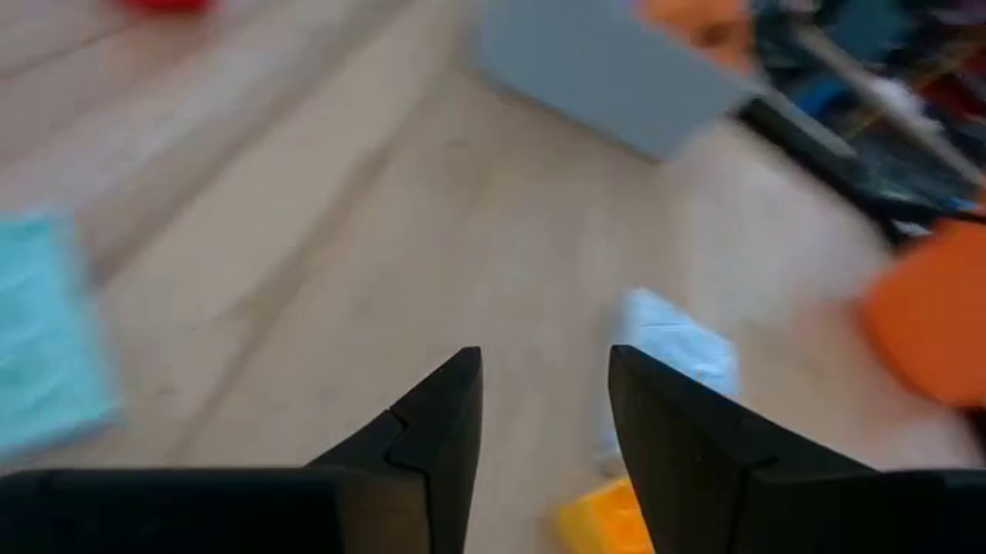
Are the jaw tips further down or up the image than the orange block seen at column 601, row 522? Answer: Up.
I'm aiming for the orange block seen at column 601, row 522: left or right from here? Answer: Right.
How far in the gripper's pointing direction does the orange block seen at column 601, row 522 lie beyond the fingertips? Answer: Approximately 28 mm.
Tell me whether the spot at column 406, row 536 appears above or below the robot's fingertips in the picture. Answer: Below.
